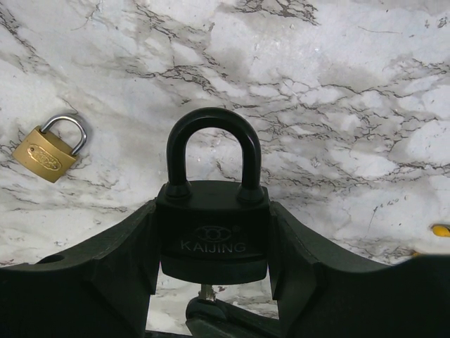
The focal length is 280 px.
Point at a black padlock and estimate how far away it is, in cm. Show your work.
Location: (211, 243)
Edge pixels: (156, 203), (269, 203)
Size in the image = 269 - 156 = 113 px
Actual size ~ 5.2 cm
Depth = focal length * actual size / size in the image = 280 * 5.2 / 113 = 12.9 cm
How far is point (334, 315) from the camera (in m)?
0.06
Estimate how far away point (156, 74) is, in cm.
20.6
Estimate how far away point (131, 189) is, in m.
0.25
